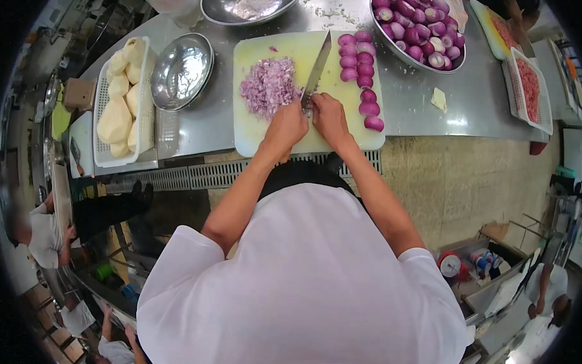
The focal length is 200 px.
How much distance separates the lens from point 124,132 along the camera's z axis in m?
0.47

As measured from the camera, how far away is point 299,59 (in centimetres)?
44.9

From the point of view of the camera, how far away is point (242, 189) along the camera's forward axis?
0.35 meters

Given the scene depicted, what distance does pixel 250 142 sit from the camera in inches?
19.55

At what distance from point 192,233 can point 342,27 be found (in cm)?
64.4

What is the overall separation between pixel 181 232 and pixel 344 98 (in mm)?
459

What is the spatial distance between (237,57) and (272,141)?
0.31m

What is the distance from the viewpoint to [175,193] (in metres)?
1.60

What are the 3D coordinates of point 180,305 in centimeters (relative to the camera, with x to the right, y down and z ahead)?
(-11.2, 12.4, 14.7)

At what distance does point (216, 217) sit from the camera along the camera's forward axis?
35.4cm

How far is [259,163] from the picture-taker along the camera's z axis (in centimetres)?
35.9

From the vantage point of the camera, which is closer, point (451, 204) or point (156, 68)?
point (156, 68)

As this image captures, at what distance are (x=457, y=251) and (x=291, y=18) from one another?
85.88 inches

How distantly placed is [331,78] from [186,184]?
151.8 centimetres

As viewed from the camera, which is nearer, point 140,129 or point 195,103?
point 140,129

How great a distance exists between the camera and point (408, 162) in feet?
4.47

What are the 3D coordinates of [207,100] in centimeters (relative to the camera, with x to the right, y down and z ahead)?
(-25.8, -24.8, 53.3)

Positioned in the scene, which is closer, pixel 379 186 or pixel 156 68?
pixel 379 186

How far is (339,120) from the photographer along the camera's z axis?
1.289ft

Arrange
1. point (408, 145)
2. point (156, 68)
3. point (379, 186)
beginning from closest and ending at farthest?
point (379, 186) < point (156, 68) < point (408, 145)

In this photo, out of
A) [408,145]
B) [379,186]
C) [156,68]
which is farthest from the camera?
[408,145]

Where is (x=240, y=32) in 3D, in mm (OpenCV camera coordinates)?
(-163, -465, 473)

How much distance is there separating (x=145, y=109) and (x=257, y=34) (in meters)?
0.42
